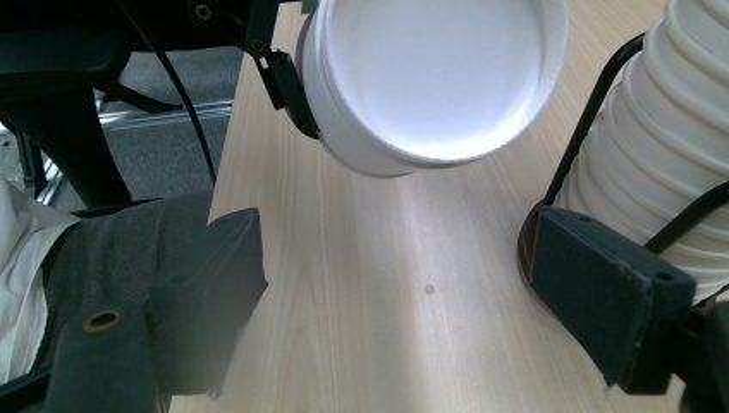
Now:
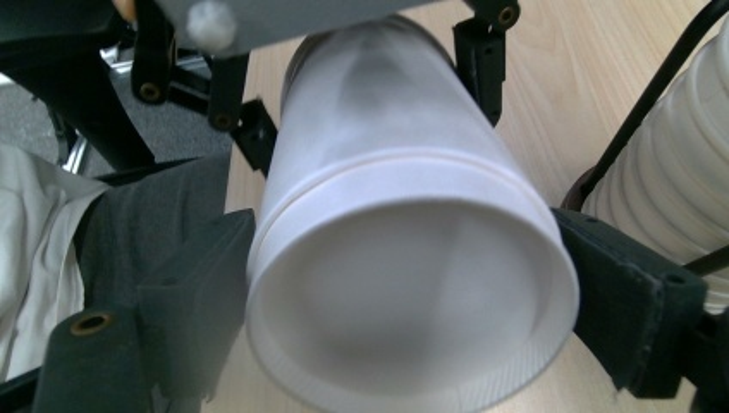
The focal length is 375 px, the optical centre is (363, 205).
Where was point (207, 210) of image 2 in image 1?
[184, 240]
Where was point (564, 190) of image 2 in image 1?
[523, 217]
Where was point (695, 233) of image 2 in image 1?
[625, 234]
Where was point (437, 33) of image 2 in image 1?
hidden
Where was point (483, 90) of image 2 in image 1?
hidden
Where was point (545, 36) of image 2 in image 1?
hidden
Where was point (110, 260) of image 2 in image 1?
[79, 286]
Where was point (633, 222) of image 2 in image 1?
hidden
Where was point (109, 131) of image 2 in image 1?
[90, 167]
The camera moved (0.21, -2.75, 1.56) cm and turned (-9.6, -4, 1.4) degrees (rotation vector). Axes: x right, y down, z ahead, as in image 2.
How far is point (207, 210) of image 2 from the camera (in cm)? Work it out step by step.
Same point in image 1: (184, 240)
Lens distortion: small
Without the rotation = (184, 240) rotated by (9.6, 4, -1.4) degrees = (216, 181)
Parallax in y = 181 - 210 = -29 px
Pixels from centre = 181 - 205 = -24 px
Depth = (focal length * move down - pixels from centre * move ahead) / parallax = (375 * (-2.75) - (-24) * 1.56) / (-29) = (-1031.25 - (-37.44)) / (-29) = -993.81 / (-29) = 34.3 cm
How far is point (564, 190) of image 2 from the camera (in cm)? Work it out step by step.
Same point in image 1: (523, 217)
Lens distortion: small
Without the rotation = (523, 217) rotated by (9.6, 4, -1.4) degrees = (556, 149)
Parallax in y = 149 - 190 = -41 px
Pixels from centre = 149 - 205 = -56 px
Depth = (focal length * move down - pixels from centre * move ahead) / parallax = (375 * (-2.75) - (-56) * 1.56) / (-41) = (-1031.25 - (-87.36)) / (-41) = -943.89 / (-41) = 23.0 cm
